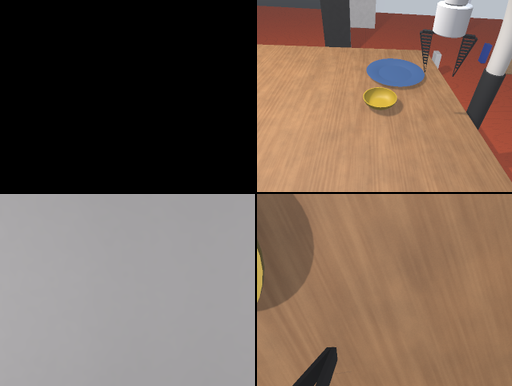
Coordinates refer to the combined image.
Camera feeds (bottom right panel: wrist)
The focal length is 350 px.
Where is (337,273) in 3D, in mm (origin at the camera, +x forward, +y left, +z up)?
(258, 33, 12)

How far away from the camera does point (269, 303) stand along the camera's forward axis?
0.273m

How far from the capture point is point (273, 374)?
302 mm

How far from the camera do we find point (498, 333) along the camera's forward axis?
0.886ft

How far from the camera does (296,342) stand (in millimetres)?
287

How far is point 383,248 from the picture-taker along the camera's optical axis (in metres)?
0.247

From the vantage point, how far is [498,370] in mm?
285

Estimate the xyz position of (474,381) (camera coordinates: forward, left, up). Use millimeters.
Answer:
(292, -74, -75)

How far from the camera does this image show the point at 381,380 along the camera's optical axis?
0.298 meters

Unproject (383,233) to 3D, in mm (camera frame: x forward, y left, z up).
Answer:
(242, 1, 39)

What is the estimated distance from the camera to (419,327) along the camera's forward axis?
0.896 feet

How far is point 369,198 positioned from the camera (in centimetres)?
23.2
